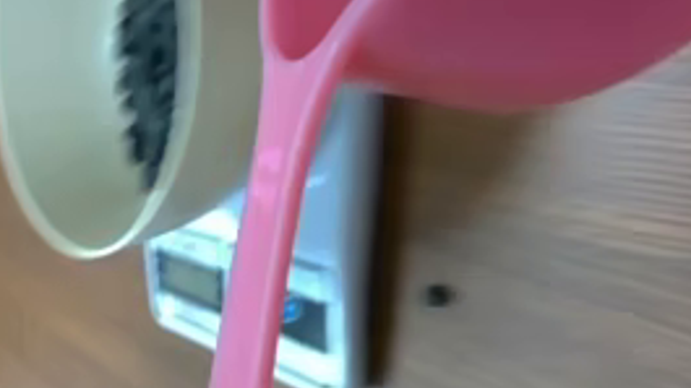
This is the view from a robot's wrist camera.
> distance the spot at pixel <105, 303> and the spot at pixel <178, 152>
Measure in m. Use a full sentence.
The distance from the spot at pixel <105, 303> to the spot at pixel <178, 152> is 0.288 metres.
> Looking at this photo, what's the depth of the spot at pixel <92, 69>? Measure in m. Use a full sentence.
The camera sees the spot at pixel <92, 69> at a depth of 0.406 metres.
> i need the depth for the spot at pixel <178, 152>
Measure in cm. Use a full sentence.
The estimated depth of the spot at pixel <178, 152> from the camera is 28.0 centimetres.
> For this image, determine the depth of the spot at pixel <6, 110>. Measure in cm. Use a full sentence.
From the viewpoint of this photo, the spot at pixel <6, 110> is 38.5 centimetres away.
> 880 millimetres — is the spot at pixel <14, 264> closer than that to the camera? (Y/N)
Y.
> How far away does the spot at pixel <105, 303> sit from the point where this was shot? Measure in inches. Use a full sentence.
The depth of the spot at pixel <105, 303> is 21.1 inches.
